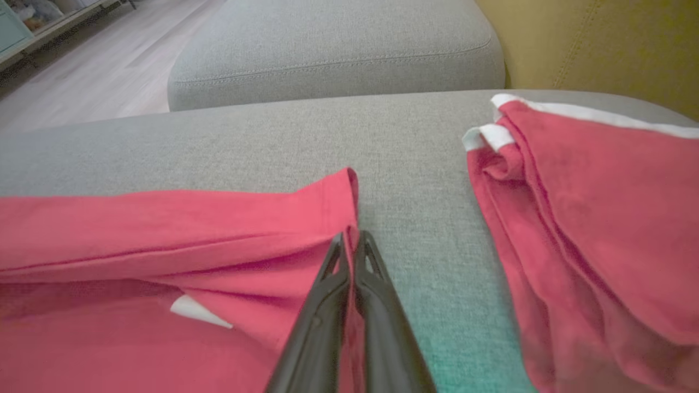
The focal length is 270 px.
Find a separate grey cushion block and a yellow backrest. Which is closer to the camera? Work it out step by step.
Separate grey cushion block: pixel (338, 48), depth ≈ 37.6 cm
Yellow backrest: pixel (600, 43), depth ≈ 27.7 cm
Compare the depths: 27.7 < 37.6
Answer: yellow backrest
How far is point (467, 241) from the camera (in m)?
0.14
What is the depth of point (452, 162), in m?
0.18
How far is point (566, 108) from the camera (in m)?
0.14
